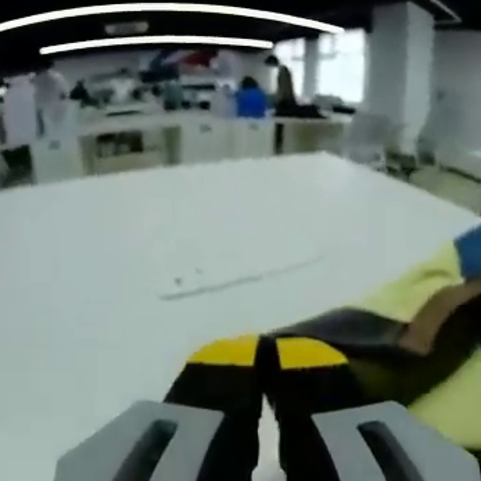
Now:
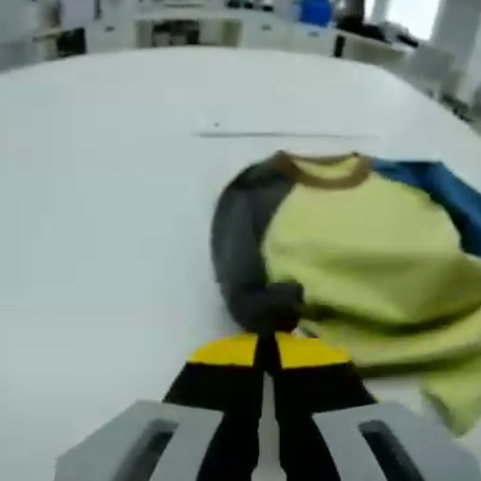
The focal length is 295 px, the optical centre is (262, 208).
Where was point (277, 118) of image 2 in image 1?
[240, 256]
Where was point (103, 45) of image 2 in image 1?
[50, 164]
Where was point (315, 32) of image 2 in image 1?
[254, 125]
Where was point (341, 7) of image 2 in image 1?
[274, 91]
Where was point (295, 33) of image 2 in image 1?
[236, 130]
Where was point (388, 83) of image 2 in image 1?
[340, 171]
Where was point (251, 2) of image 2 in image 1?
[187, 99]
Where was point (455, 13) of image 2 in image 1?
[382, 68]
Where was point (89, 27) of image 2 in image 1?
[34, 144]
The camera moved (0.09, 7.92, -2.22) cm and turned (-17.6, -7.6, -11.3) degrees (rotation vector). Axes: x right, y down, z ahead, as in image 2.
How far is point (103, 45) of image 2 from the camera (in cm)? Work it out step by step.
Same point in image 1: (50, 164)
Lens distortion: too large to triangulate
Estimated depth ≈ 164.9 cm
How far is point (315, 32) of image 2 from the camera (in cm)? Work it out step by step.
Same point in image 1: (254, 125)
Lens distortion: too large to triangulate
Estimated depth ≈ 204.5 cm
